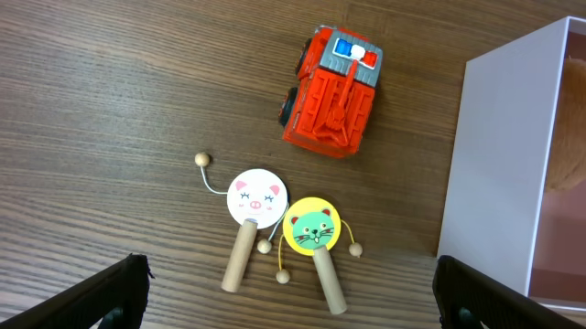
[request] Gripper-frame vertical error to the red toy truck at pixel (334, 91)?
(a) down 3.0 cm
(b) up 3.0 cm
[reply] b
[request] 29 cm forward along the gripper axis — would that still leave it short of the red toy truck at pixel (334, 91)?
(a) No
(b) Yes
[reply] a
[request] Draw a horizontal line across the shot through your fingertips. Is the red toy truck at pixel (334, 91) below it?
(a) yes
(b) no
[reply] b
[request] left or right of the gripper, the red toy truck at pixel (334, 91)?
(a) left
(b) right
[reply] b
